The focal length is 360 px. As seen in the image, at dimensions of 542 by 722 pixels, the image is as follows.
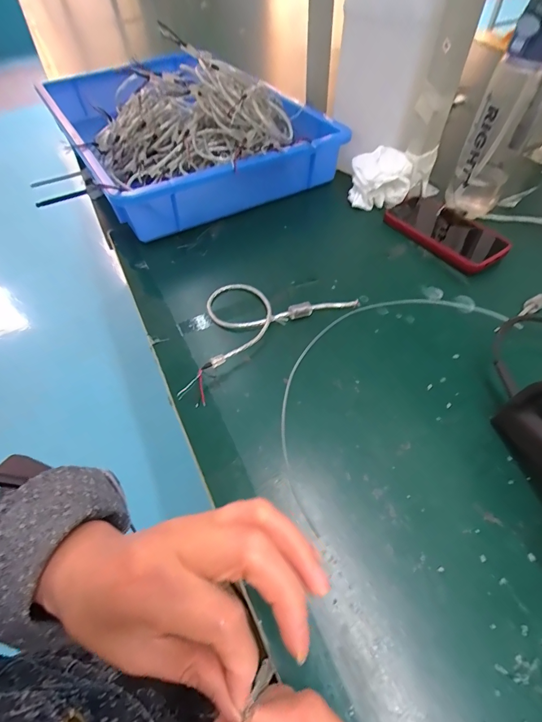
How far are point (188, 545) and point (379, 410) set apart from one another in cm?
25.1

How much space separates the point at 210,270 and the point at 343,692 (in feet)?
1.53

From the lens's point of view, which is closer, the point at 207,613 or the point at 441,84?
the point at 207,613

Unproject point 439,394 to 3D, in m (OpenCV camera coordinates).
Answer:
(0.174, 0.035, 0.368)

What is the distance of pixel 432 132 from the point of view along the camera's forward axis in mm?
488

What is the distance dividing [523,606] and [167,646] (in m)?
0.26

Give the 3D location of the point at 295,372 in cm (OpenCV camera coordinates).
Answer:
(2.6, 1.3, 38.4)

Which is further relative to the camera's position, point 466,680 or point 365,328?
point 365,328

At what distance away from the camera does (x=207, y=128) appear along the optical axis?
54.3 centimetres

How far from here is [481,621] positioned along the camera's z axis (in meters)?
0.26

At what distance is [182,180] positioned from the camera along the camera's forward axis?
0.45 metres

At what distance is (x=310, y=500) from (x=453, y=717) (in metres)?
0.16

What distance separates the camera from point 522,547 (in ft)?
0.94

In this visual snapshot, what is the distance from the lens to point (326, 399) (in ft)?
1.20

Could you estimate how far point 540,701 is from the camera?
0.23 metres

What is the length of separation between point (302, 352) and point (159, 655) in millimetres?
290

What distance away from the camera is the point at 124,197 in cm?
43.0

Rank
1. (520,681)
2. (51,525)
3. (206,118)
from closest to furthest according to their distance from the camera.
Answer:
(51,525) < (520,681) < (206,118)

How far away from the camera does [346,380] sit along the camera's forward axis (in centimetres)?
37.7

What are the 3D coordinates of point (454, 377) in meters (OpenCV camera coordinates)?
(0.194, 0.018, 0.377)

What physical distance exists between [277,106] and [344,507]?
1.922 ft

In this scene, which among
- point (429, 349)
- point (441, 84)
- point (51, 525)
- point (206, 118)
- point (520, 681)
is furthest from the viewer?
point (206, 118)
